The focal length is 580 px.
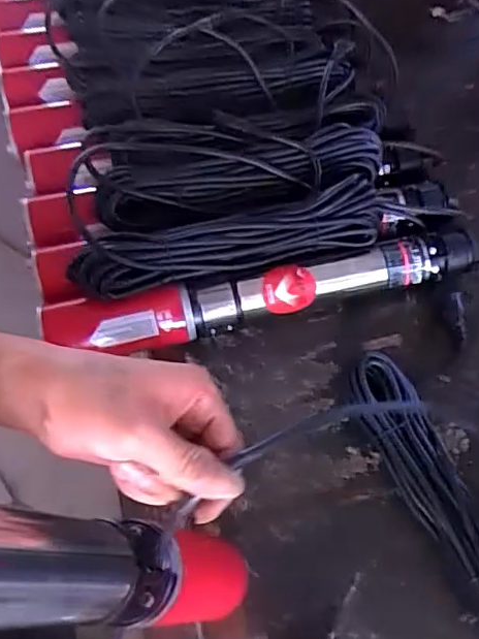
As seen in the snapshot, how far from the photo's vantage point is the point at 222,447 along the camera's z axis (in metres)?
0.331

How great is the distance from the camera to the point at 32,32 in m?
0.885

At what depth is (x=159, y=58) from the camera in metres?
0.802

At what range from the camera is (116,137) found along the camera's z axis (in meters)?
0.696

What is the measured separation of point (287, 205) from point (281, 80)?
0.759 ft

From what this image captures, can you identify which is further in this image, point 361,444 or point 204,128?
point 204,128

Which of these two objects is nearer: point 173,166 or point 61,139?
point 173,166

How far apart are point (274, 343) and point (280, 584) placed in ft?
0.896

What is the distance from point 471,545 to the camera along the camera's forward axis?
55.0 cm

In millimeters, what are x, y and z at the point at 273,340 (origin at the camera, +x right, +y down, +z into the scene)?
(43, 26, 711)

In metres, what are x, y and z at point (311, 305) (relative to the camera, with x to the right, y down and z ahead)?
(0.091, -0.017, 0.720)

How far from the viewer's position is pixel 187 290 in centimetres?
65.7

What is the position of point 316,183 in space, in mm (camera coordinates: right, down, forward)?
(94, -162, 701)

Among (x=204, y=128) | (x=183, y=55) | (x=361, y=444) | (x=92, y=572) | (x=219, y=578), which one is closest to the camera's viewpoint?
(x=92, y=572)

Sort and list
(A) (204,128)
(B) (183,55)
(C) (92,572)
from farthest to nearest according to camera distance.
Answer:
(B) (183,55), (A) (204,128), (C) (92,572)

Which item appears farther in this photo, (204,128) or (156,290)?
(204,128)

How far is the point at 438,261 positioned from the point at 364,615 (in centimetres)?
40.6

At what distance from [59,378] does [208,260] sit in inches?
14.15

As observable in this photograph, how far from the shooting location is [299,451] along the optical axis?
2.115ft

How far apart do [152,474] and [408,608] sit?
0.387m

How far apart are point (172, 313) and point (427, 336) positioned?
308mm

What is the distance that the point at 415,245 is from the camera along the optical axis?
69.6 centimetres

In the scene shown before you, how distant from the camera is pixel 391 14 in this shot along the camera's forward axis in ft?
3.535
